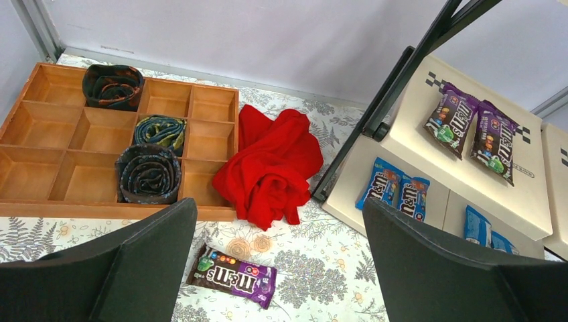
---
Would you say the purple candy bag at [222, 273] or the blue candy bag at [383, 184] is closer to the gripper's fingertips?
purple candy bag
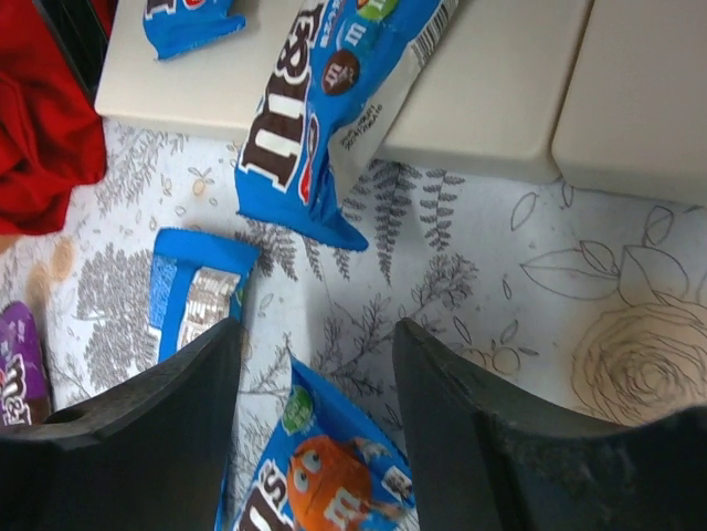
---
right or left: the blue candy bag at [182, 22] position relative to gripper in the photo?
left
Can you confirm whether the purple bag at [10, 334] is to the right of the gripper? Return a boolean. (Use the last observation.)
False
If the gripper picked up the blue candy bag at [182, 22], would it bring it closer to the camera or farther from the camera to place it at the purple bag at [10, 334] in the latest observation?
farther
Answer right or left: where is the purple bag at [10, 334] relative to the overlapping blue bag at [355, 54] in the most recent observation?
left
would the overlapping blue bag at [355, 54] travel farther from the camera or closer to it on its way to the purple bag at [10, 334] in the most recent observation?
farther
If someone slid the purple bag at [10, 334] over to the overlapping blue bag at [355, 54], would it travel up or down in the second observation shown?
up
